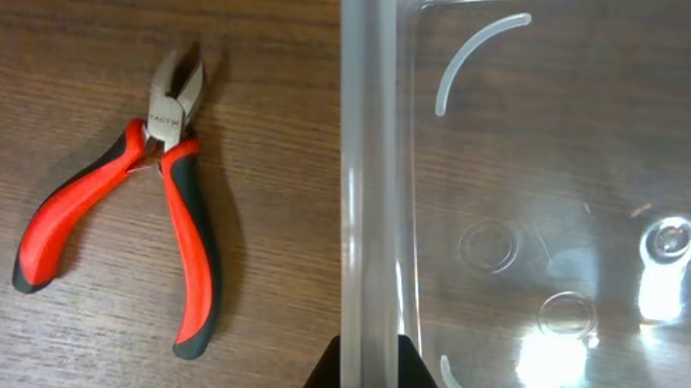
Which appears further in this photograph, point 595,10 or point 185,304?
point 185,304

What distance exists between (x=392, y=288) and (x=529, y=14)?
0.106 m

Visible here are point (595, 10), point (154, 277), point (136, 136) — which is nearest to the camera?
point (595, 10)

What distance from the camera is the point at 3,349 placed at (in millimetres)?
200

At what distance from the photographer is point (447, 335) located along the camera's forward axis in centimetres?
17.0

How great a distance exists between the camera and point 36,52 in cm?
17.1

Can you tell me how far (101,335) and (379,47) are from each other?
15.9 cm

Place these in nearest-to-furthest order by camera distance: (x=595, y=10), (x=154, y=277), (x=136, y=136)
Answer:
(x=595, y=10), (x=136, y=136), (x=154, y=277)

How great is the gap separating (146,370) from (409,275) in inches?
4.56

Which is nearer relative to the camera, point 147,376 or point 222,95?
point 222,95

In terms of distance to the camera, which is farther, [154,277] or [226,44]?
[154,277]

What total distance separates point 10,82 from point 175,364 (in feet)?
0.407

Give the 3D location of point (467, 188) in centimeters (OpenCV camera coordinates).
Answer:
(4.3, -0.2, 15.9)

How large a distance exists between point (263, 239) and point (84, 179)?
6.6 cm

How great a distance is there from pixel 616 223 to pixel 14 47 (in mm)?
224

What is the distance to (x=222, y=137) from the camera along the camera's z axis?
0.551ft

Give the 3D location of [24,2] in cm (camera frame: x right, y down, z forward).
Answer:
(-11.3, -6.8, 16.8)

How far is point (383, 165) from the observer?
0.163 metres

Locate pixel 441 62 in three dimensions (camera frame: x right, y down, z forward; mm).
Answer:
(32, -44, 152)

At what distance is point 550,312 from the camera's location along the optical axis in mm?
163

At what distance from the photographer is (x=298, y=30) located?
0.157 metres

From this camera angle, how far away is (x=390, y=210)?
166 millimetres

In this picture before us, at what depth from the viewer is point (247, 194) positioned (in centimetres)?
17.1
